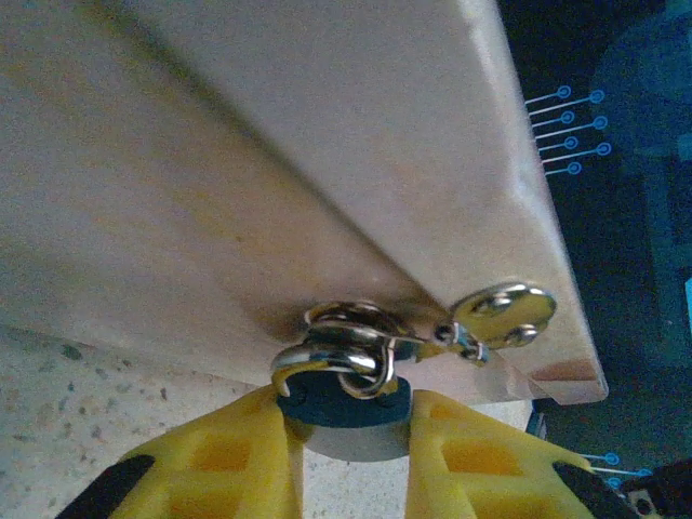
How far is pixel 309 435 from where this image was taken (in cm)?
8.0

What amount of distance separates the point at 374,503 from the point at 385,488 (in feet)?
0.041

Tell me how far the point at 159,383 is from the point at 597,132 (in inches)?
25.66

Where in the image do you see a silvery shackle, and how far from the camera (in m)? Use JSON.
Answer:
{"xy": [330, 348], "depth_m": 0.069}

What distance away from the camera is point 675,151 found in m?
0.541

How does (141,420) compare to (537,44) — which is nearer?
(141,420)

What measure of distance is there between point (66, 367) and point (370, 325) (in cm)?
8.1

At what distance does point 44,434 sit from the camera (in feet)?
0.319

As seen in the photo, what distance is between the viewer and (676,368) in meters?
0.560

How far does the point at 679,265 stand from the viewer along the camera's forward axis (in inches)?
21.61

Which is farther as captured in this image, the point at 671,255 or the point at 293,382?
the point at 671,255

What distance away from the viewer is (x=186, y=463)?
6.6cm

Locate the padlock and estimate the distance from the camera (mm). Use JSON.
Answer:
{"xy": [344, 399], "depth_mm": 79}

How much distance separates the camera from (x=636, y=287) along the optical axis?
1.887 ft

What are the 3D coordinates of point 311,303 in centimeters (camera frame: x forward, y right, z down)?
(7.4, -0.6, 0.8)

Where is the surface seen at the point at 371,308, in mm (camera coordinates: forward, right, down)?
(72, 4, 9)

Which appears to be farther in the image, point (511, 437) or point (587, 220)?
point (587, 220)

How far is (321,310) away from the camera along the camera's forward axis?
74 millimetres

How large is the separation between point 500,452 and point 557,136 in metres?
0.648
